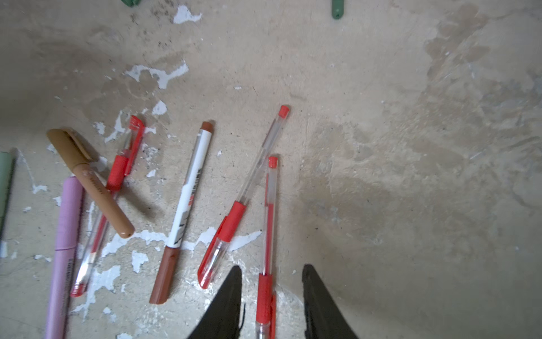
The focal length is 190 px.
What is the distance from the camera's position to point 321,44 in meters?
0.174

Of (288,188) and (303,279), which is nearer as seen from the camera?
(303,279)

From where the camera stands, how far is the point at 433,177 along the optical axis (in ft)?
0.477

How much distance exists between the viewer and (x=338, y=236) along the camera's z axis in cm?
14.6

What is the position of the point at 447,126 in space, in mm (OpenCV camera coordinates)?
(140, -31, 150)

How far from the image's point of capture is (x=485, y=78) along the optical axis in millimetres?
153

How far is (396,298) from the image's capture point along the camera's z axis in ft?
0.445

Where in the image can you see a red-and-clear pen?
(268, 235)

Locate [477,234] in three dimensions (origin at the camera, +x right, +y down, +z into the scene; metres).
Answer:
(0.149, 0.043, 0.136)

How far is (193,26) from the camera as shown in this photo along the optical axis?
19.4cm

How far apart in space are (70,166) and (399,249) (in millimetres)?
276

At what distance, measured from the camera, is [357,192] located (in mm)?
150

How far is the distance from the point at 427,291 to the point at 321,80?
17.0cm

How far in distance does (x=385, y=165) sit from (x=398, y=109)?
4.6 centimetres

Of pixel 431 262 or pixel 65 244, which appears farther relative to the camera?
pixel 65 244

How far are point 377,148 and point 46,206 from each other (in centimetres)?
30.3

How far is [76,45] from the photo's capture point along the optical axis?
207 mm

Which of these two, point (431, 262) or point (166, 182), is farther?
point (166, 182)
